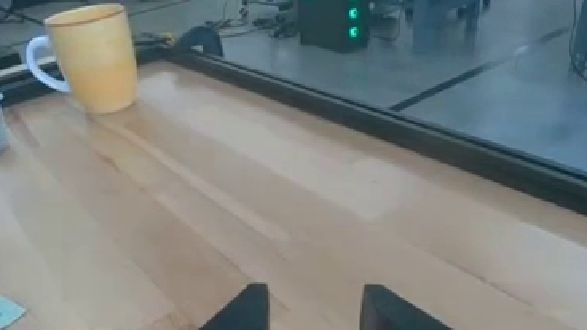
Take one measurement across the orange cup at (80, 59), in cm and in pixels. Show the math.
True size: about 11.3 cm
Opposite edges: (71, 10), (90, 112)
Apparent size = sqrt((90 - 71)^2 + (112 - 10)^2) = 104 px
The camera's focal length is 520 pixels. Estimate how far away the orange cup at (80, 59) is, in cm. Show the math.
Depth = focal length * true size / apparent size = 520 * 11.3 / 104 = 56.5 cm
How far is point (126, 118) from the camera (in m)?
0.575
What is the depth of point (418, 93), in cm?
275.9
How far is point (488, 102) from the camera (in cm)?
263.1
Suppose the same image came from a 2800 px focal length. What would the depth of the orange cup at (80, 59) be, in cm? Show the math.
Depth = focal length * true size / apparent size = 2800 * 11.3 / 104 = 304.2 cm
